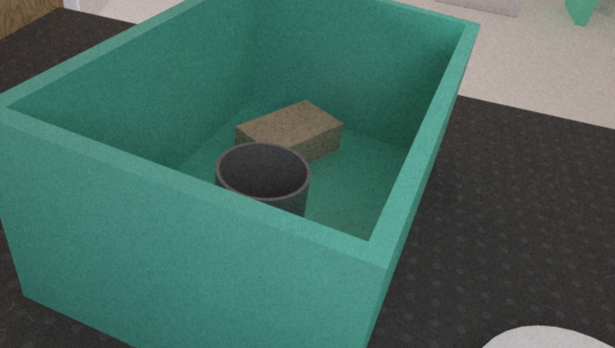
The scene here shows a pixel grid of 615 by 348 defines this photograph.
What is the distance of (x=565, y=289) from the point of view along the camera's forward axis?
498 millimetres

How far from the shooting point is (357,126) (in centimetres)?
65.5

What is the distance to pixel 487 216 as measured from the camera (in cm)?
56.9

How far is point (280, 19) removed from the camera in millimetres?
616

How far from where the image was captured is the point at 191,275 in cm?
32.2

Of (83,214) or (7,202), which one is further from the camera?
(7,202)

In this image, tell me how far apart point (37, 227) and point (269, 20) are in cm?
36.7

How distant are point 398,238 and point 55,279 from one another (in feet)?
0.85

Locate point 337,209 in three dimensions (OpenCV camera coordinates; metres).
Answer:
(0.031, 0.036, 0.544)

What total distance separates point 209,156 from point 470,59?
2.10m

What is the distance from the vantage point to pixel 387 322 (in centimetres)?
44.3

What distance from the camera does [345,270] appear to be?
0.884 ft

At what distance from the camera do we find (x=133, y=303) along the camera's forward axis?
1.195 ft

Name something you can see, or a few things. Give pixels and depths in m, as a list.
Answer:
- box (295, 130): 0.581 m

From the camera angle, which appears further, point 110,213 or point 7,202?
point 7,202

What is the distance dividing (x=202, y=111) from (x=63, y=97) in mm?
211

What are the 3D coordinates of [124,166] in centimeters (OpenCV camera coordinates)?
(-10.1, -0.4, 29.5)

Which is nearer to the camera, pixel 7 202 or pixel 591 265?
pixel 7 202
